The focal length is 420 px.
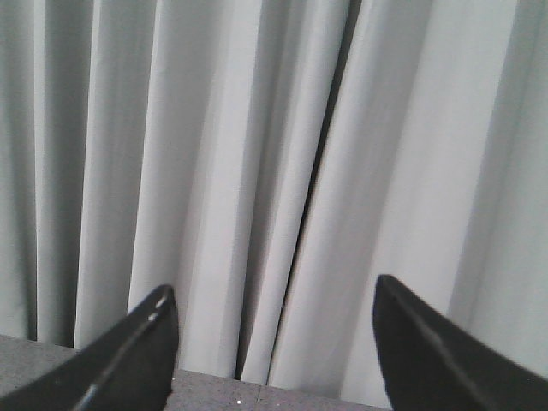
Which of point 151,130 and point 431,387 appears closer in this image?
point 431,387

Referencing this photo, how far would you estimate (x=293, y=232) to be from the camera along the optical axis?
620 mm

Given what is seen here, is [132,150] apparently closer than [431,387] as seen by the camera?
No

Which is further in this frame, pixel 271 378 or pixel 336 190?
pixel 271 378

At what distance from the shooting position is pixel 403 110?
61.4cm

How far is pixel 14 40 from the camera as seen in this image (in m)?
0.645

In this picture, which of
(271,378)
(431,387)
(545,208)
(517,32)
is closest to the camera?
(431,387)

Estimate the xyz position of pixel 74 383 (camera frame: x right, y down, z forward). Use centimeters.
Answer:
(-3.2, 3.0, 6.9)

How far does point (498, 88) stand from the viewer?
555mm

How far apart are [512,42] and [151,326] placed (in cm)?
61.1

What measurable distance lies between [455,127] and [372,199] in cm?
15.2

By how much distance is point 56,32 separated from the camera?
62.4 cm

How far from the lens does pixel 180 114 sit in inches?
24.75

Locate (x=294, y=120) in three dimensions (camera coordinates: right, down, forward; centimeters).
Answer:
(3.3, -10.7, 59.8)

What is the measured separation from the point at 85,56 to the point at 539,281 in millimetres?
748

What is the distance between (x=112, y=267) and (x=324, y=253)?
35.4cm

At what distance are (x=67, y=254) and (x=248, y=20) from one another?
18.58 inches

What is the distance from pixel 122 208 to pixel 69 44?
0.852ft

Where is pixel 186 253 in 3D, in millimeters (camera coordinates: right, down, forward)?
(-139, 95, 687)

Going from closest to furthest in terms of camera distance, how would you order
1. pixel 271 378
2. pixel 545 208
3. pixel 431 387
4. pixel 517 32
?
pixel 431 387
pixel 517 32
pixel 545 208
pixel 271 378

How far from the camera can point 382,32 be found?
0.567 metres

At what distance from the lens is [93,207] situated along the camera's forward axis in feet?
2.170

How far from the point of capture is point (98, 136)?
0.639m
